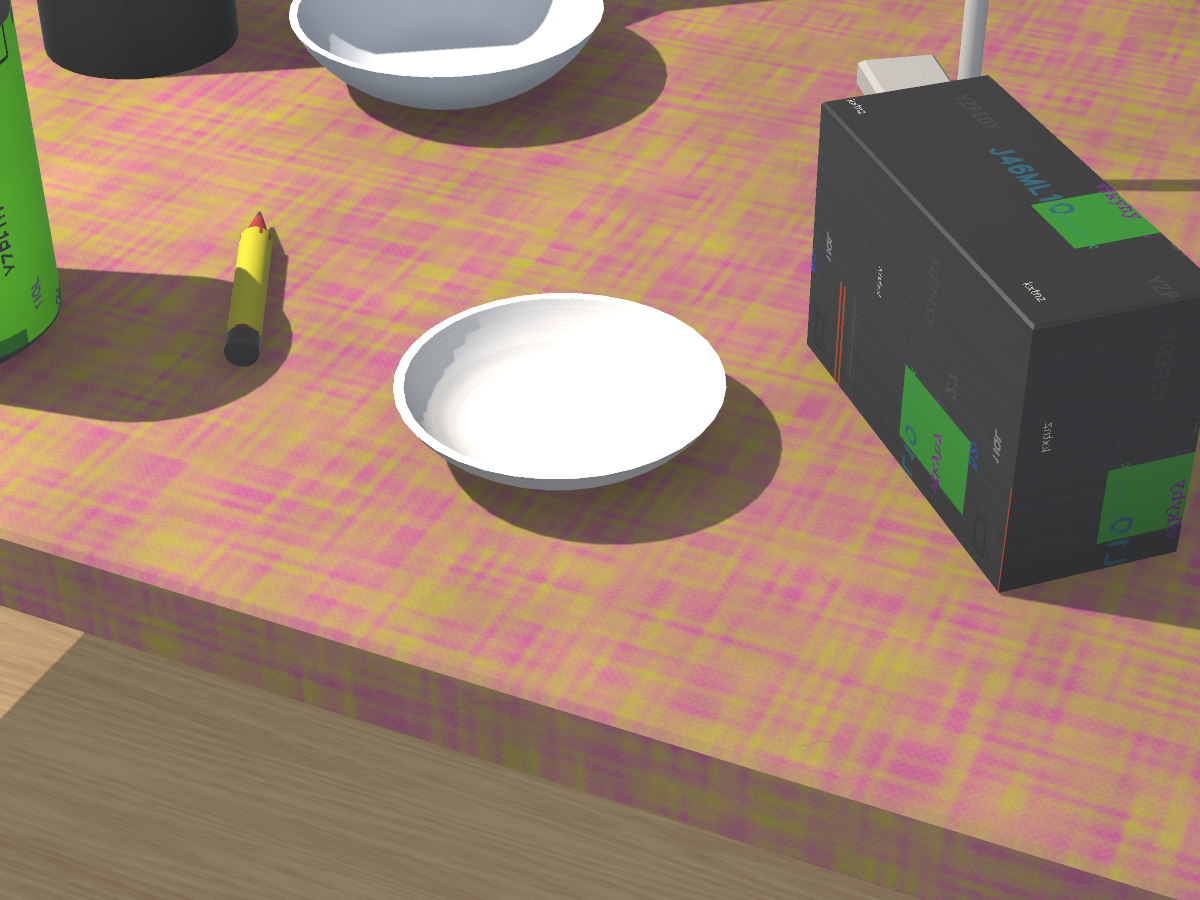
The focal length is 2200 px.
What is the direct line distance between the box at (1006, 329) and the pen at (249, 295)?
25.5 centimetres
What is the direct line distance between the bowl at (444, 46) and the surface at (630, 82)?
7.6 centimetres
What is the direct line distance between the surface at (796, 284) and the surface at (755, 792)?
22.5 centimetres
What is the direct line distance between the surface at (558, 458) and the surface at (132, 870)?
93.1 centimetres
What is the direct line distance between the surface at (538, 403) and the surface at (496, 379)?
1.8 centimetres
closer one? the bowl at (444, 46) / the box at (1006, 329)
the box
